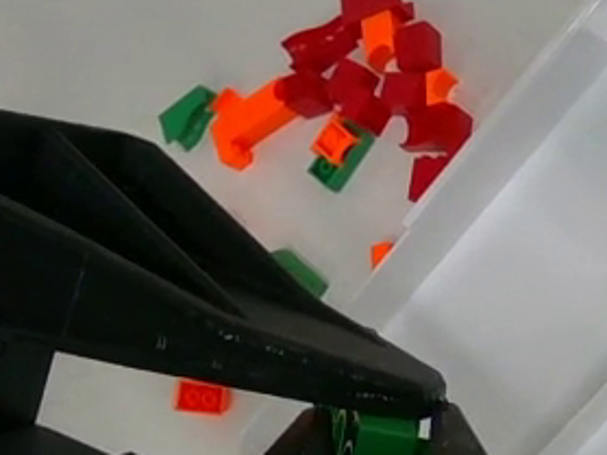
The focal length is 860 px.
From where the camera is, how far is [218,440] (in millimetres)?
433

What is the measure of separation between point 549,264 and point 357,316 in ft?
0.279

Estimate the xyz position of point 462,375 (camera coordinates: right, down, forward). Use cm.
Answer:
(6.8, 6.3, 35.8)

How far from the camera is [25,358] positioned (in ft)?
0.565

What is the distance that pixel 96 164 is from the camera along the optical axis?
166 millimetres

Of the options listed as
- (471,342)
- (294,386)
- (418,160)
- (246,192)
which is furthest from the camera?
(246,192)

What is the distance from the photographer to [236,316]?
0.132 meters

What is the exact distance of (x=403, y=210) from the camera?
15.65 inches

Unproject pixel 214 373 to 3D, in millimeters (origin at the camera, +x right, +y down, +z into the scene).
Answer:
(-13, 21, 127)

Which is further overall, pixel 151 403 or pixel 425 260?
pixel 151 403

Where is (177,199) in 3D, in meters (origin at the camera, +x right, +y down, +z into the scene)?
(-0.023, -0.005, 0.168)

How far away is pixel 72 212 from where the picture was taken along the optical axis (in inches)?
5.94

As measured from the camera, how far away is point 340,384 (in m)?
0.133

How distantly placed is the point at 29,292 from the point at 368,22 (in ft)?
1.055

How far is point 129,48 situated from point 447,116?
0.232m

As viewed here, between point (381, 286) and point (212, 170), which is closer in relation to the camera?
point (381, 286)

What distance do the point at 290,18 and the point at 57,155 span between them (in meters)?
0.327

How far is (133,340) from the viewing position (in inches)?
4.84

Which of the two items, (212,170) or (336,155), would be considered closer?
(336,155)

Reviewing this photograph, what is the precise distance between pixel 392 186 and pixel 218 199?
106mm

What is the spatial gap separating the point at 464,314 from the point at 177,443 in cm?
17.6

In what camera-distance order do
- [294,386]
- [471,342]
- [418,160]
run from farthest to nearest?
[418,160] > [471,342] > [294,386]

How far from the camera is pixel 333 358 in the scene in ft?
0.436
